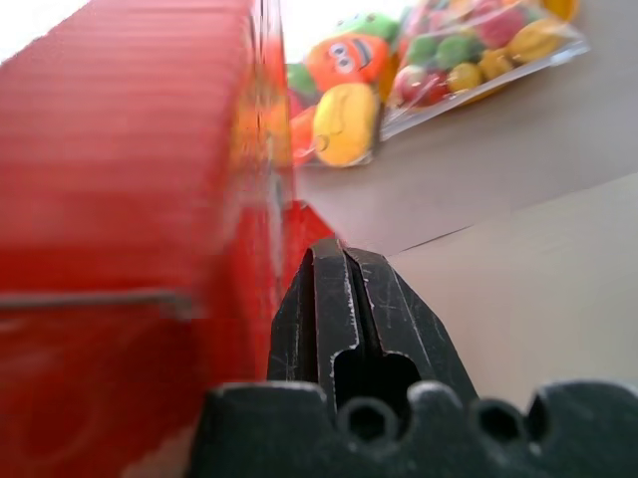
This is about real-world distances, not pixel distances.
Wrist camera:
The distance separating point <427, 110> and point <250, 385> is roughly 28.1 centimetres.
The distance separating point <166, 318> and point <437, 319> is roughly 4.4 centimetres.
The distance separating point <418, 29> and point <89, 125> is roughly 32.0 centimetres.
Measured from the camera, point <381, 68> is 34.2 centimetres away.
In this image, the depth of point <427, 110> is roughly 29.5 centimetres.
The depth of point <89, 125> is 8.0 centimetres.
